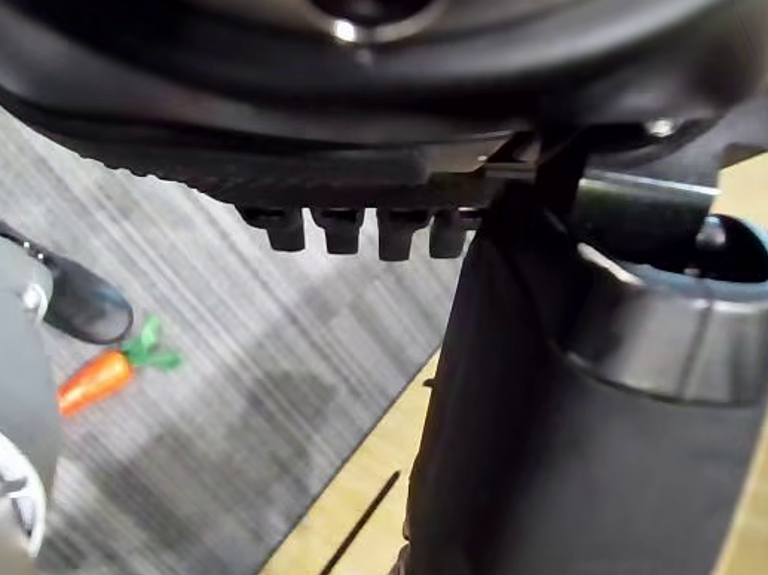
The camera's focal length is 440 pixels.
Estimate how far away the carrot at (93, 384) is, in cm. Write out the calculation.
Real span ≈ 4.4 cm
Opposite edges: (84, 366), (101, 399)
Apparent span = √((101 − 84)² + (399 − 366)²) = 37 px
Depth = focal length × real span ÷ apparent span = 440 × 4.4 ÷ 37 = 52.3 cm
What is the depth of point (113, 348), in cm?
55.4
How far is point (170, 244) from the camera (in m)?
0.58
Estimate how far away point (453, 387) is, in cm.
7.2
